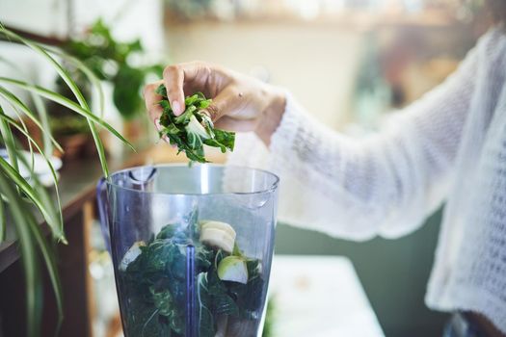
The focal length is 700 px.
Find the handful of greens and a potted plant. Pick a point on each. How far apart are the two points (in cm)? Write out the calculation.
Handful of greens: at (193, 127), depth ≈ 57.3 cm
Potted plant: at (116, 71), depth ≈ 121.6 cm
Offset across the image ≈ 23.3 cm
Depth offset = 121.6 − 57.3 = 64.3 cm
Straight-line distance = √(offset across the image² + depth offset²) = √(23.3² + 64.3²) = 68.4 cm
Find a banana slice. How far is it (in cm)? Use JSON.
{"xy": [218, 235], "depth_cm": 60.2}
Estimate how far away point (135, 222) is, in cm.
61.5
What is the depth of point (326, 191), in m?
0.97
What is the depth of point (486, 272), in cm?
93.2
